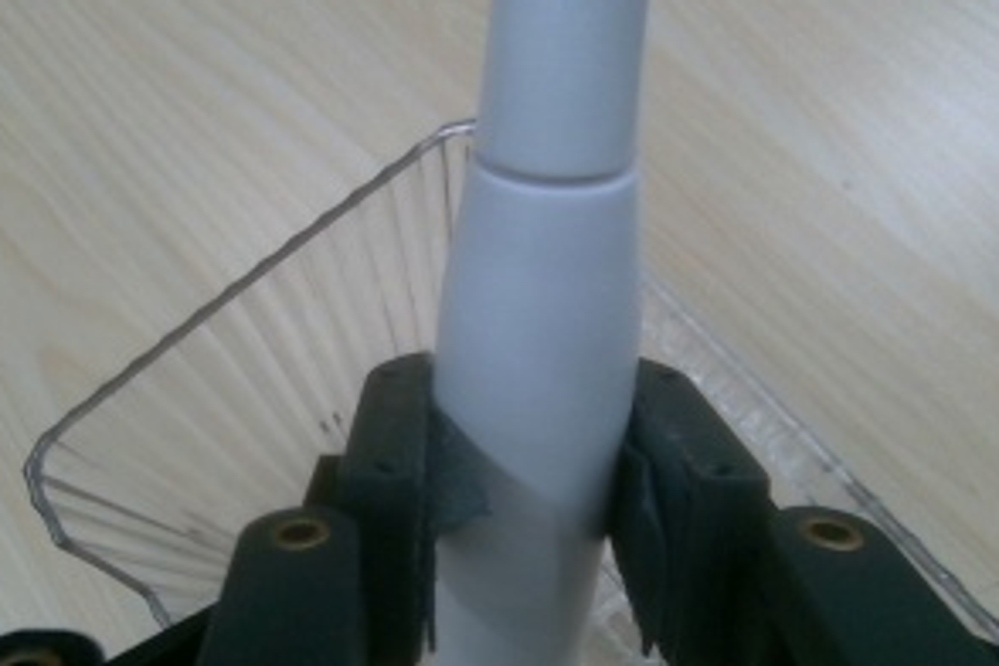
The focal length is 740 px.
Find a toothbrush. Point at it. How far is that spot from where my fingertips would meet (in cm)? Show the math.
Where the fingertips would meet: pixel (508, 420), depth: about 11.2 cm
Toothbrush: pixel (535, 372), depth: about 8.1 cm
Ahead = object depth - fingertip depth = 8.1 - 11.2 = -3.1 cm
Right of the fingertips: about 0.0 cm
Down from the fingertips: about -0.8 cm
Total distance = sqrt(ahead^2 + right^2 + down^2) = sqrt((-3.1)^2 + 0.0^2 + (-0.8)^2) = 3.2 cm
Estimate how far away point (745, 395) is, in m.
0.221
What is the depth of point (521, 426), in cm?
8.4
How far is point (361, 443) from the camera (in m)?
0.079
